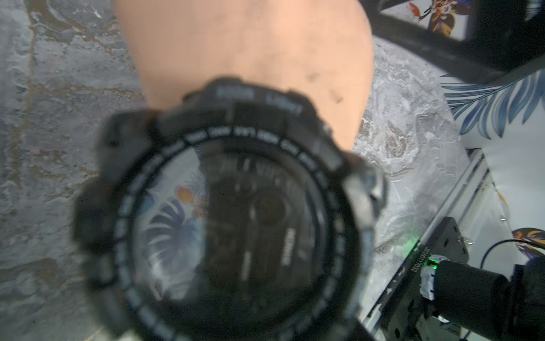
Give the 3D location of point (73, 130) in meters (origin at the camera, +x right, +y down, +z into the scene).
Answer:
(-0.121, -0.018, 0.118)

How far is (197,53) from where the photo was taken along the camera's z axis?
2.46 inches

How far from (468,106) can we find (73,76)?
0.57m

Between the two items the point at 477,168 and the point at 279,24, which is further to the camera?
the point at 477,168

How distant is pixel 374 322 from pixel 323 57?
10.16 inches

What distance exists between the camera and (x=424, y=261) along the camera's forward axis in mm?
246

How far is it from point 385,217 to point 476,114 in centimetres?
32.5

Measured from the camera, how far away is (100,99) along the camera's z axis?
0.413ft

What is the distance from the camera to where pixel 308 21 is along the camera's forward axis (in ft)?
0.23

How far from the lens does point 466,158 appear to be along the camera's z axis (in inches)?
13.76

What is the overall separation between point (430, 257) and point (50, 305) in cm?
36.4

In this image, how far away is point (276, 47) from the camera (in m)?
0.07

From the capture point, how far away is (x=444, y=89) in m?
0.35

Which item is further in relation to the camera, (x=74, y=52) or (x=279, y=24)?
(x=74, y=52)

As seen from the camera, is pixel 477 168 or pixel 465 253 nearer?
pixel 465 253

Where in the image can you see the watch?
(236, 225)

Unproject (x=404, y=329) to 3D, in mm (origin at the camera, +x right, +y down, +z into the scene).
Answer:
(150, 173, 210)

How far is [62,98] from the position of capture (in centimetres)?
11.8
